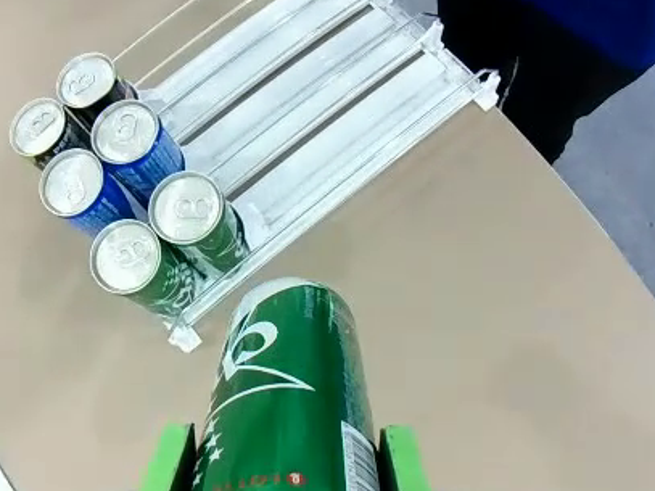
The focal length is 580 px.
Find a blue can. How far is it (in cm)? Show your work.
Pixel: (132, 140)
Endpoints: (111, 171), (161, 124)
Apparent span = √((161 - 111)² + (171 - 124)²) = 69 px
Actual span ≈ 5.0 cm
Distance from the camera = focal length · actual span / apparent span = 580 · 5.0 / 69 = 42.0 cm
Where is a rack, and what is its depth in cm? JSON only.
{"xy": [306, 87], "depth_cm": 53.3}
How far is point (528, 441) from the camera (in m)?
0.465
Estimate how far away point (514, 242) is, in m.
0.493
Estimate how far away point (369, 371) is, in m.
0.491
